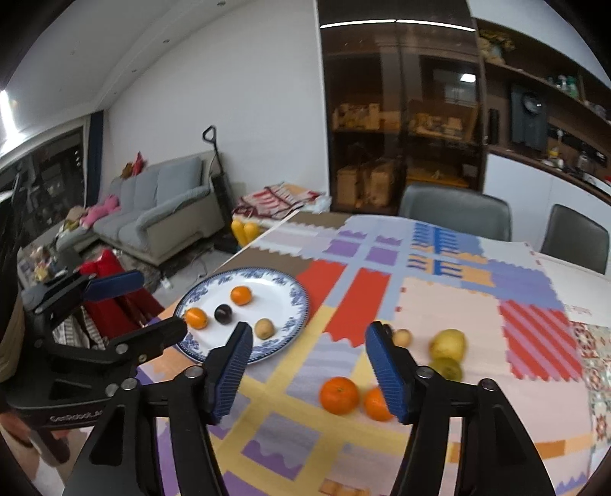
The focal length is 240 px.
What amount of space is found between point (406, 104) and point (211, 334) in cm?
124.6

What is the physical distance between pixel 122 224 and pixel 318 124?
221.3 centimetres

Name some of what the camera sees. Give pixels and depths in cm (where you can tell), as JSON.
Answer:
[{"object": "sofa", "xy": [160, 202]}, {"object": "green fruit", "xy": [449, 368], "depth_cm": 19.5}, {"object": "yellow pear", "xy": [449, 343], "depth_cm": 22.5}, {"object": "blue-and-white plate", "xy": [294, 294], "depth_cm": 37.1}, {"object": "dark plum", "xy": [223, 313], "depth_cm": 32.0}, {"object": "small tan fruit", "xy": [403, 338], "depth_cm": 26.7}]

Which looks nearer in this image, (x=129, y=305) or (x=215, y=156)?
(x=129, y=305)

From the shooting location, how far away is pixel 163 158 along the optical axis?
7.462 feet

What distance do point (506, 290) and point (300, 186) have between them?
160.9 centimetres

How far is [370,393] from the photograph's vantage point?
20.3 cm

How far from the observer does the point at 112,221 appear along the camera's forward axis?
2111 mm

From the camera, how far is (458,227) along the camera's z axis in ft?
1.89

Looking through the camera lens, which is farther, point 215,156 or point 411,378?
point 215,156

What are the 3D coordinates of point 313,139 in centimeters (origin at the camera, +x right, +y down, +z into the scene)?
(2.8, -87.7, 150.2)

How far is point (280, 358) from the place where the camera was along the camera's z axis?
0.28 meters

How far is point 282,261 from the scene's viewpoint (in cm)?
47.9

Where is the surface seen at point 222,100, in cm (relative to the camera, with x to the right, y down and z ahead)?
(-75.4, -142.1, 159.0)

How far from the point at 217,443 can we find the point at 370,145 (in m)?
1.37

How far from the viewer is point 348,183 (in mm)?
1326

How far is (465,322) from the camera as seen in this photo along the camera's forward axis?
11.66 inches
